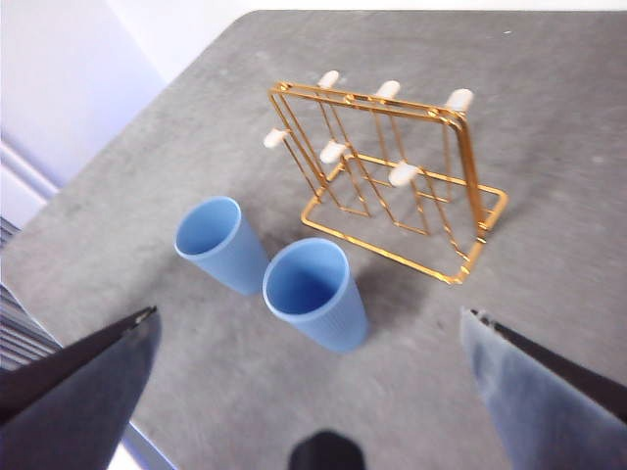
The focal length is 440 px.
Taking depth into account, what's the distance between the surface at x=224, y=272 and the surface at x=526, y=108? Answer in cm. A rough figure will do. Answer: 42 cm
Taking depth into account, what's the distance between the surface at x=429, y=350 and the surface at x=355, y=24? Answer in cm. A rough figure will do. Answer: 64 cm
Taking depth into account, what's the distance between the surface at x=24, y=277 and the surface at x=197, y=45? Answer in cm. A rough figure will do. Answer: 83 cm
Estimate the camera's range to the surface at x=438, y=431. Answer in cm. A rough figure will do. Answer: 38 cm
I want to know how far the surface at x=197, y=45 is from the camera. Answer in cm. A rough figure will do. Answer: 127 cm
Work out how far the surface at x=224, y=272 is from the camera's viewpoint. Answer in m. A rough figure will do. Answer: 0.49 m
